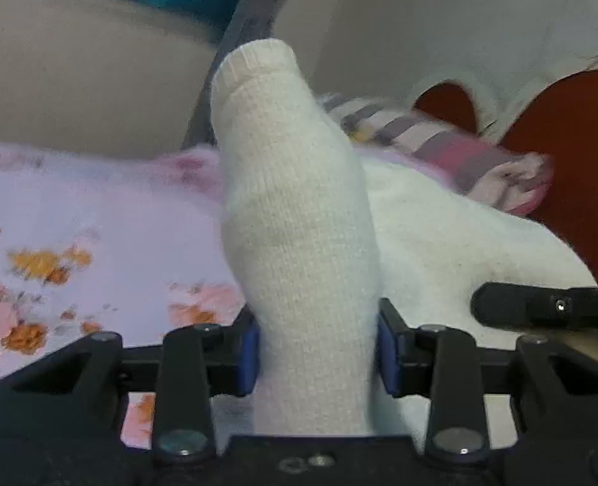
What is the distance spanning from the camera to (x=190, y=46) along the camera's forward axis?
67.22 inches

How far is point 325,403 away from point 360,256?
0.042 m

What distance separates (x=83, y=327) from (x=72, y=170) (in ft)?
1.830

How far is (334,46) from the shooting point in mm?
1916

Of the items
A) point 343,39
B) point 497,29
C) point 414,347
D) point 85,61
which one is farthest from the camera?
point 343,39

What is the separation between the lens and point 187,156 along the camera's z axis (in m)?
1.047

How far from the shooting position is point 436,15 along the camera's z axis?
1.457 m

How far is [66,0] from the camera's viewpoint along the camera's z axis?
4.563ft

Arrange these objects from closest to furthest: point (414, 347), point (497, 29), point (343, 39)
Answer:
point (414, 347) → point (497, 29) → point (343, 39)

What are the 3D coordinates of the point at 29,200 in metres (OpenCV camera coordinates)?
(-0.414, -0.056, 0.633)

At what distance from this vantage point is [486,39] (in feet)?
4.208

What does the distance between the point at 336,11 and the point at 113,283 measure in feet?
6.034

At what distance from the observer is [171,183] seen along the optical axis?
0.979 m

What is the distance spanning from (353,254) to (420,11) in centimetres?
168.3

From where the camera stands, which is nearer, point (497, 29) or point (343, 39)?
point (497, 29)

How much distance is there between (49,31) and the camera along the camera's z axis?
1395mm

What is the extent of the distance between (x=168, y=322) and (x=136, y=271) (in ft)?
0.377

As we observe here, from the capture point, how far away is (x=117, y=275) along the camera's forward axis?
52.1cm

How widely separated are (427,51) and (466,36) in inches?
6.61

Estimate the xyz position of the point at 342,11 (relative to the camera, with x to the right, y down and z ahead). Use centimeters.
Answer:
(18.6, -102.5, 189.4)

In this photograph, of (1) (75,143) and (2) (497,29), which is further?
(1) (75,143)

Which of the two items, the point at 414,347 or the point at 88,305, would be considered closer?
the point at 414,347

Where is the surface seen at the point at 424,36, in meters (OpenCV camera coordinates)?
(0.439, -0.725, 1.498)
